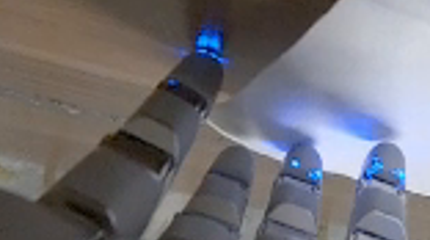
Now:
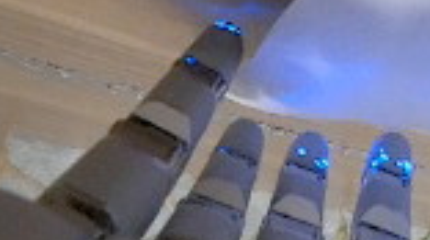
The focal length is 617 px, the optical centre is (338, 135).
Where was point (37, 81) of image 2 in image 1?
[56, 118]
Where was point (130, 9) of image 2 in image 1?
[101, 43]
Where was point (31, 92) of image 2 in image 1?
[56, 129]
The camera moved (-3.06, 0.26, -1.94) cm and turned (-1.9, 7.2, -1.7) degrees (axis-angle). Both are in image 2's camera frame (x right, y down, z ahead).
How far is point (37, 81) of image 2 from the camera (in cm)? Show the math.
In image 1: (56, 118)
Lens distortion: small, but non-square pixels can throw off triangulation
Depth by eye ≈ 32.7 cm
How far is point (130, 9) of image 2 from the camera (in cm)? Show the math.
In image 1: (101, 43)
Lens distortion: small, but non-square pixels can throw off triangulation
Depth by eye ≈ 20.6 cm
